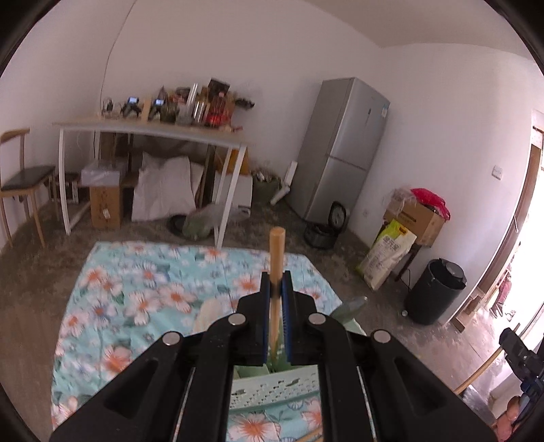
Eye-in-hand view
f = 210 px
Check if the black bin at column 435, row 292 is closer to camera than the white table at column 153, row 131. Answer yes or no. no
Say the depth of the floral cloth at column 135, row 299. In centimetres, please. Maybe 27.2 centimetres.
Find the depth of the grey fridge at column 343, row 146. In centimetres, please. Around 181.4 centimetres.
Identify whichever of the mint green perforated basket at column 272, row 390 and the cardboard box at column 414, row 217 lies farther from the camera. I think the cardboard box.
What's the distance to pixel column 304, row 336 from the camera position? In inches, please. About 2.9 inches.
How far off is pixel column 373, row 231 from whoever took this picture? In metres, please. The depth is 2.044 metres.
